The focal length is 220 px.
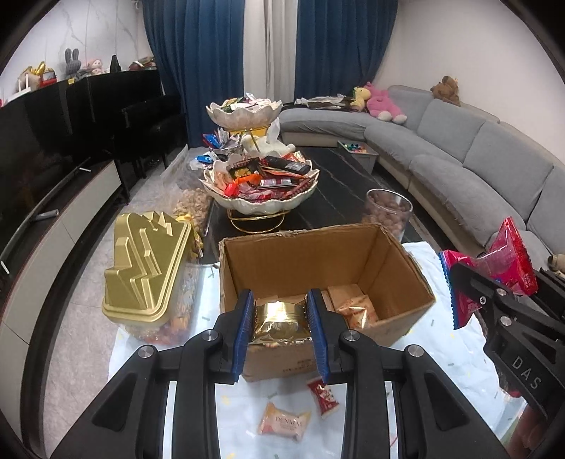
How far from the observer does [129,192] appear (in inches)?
55.11

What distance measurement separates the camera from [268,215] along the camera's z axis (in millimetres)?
455

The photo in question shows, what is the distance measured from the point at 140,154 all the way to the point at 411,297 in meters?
2.11

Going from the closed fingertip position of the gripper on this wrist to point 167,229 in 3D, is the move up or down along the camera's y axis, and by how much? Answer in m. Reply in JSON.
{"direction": "up", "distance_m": 0.052}

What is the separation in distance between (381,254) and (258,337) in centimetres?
26.2

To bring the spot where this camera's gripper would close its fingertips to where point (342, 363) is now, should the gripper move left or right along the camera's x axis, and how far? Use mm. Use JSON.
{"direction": "right", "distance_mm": 22}

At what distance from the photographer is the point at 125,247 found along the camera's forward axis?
0.24 m

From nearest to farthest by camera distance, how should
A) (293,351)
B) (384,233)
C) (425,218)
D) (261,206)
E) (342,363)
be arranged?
(342,363) → (293,351) → (384,233) → (261,206) → (425,218)

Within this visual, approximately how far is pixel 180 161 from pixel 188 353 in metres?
0.53

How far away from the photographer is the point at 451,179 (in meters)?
0.81

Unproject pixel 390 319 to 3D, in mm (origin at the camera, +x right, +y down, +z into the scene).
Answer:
(108, 78, 182)

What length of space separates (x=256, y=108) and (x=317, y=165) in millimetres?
445

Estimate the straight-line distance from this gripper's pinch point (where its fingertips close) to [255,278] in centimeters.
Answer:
19.8

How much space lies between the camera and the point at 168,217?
0.34m

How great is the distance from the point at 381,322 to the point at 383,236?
152mm

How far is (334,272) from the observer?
1.150ft

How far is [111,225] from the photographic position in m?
1.21

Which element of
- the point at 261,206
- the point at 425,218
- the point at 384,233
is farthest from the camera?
the point at 425,218

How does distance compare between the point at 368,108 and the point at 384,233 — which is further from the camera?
the point at 368,108

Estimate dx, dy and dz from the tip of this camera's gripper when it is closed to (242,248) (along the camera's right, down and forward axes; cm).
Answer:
(-4.8, -2.4, 14.9)

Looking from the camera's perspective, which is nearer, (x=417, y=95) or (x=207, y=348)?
(x=207, y=348)

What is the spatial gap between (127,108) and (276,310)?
1684 millimetres

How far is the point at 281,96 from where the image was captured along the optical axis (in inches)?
83.13

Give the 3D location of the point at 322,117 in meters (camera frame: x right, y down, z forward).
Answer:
(0.365, -1.047, 1.626)

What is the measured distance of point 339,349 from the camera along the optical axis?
0.232ft

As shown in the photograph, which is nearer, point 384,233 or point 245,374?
point 245,374

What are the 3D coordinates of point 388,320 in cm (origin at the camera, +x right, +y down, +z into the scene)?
(10.6, 7.8, 18.2)
